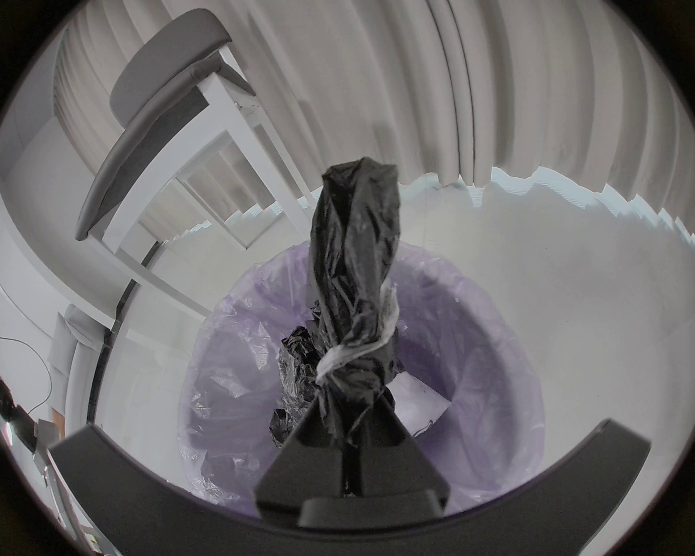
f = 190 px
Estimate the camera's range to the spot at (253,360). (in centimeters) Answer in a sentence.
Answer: The estimated depth of the spot at (253,360) from the camera is 15.0 centimetres.
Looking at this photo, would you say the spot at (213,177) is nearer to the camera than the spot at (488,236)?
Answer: no
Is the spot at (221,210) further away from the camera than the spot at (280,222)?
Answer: yes
